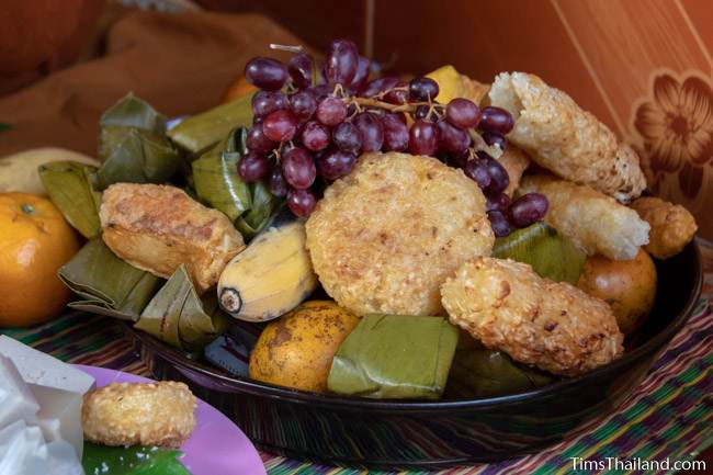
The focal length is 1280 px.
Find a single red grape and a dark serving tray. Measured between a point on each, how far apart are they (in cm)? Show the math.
Single red grape: at (266, 74), depth ~ 78.8 cm
Dark serving tray: at (433, 418), depth ~ 66.8 cm
Gap across the image ~ 21.8 cm
Depth gap = 78.8 - 66.8 = 12.0 cm
Distance = sqrt(gap across the image**2 + depth gap**2) = sqrt(21.8**2 + 12.0**2) = 24.9 cm
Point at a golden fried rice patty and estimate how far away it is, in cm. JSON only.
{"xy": [396, 234], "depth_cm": 74.0}
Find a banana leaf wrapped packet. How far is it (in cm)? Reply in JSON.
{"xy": [395, 358], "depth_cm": 69.4}
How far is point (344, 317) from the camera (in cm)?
73.8
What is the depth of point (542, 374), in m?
0.709
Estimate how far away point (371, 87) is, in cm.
82.4
